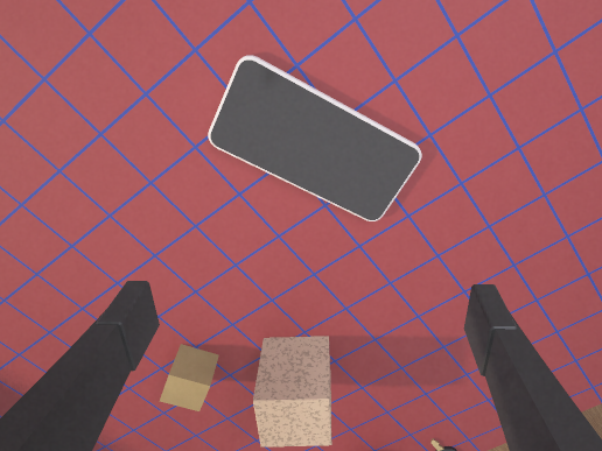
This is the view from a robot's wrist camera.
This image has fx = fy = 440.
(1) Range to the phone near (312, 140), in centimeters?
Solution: Around 32.8 centimeters
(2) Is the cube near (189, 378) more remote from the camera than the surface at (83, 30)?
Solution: Yes
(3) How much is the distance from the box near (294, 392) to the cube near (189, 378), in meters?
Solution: Around 0.105 meters
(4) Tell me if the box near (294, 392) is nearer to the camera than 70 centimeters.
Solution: Yes
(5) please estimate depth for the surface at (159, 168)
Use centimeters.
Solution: Around 35.4 centimeters
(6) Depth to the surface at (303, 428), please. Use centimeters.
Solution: Around 38.6 centimeters
